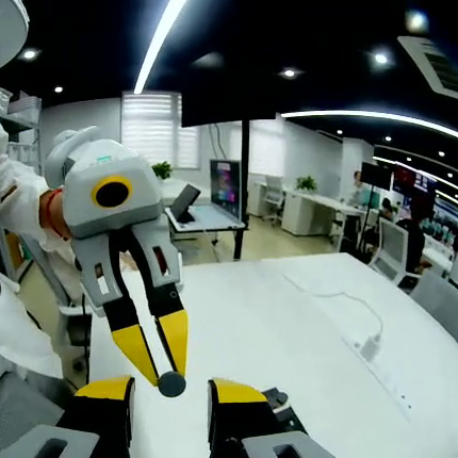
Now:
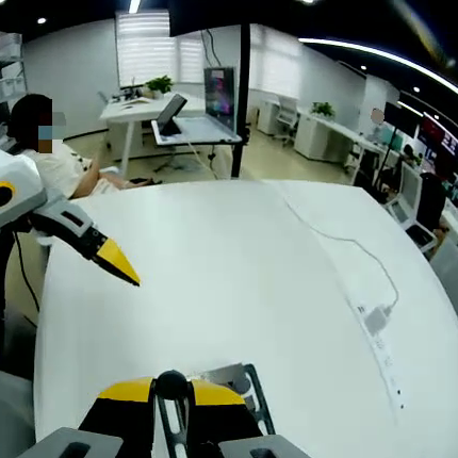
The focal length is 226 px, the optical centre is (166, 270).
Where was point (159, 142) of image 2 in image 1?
[178, 229]
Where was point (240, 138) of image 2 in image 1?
[243, 225]
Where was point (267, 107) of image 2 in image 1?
[256, 188]
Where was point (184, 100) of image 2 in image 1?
[197, 190]
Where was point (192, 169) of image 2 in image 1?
[192, 255]
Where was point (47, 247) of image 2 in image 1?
[67, 315]
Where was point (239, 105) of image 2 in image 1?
[242, 194]
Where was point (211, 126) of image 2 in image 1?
[218, 214]
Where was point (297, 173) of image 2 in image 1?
[287, 250]
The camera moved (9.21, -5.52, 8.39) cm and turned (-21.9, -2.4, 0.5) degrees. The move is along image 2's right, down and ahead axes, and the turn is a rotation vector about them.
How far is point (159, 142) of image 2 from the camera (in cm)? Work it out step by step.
Same point in image 1: (178, 229)
Lens distortion: too large to triangulate
Estimated depth: about 59.8 cm
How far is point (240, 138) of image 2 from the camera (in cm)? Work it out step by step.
Same point in image 1: (243, 225)
Lens distortion: too large to triangulate
Estimated depth: about 59.9 cm
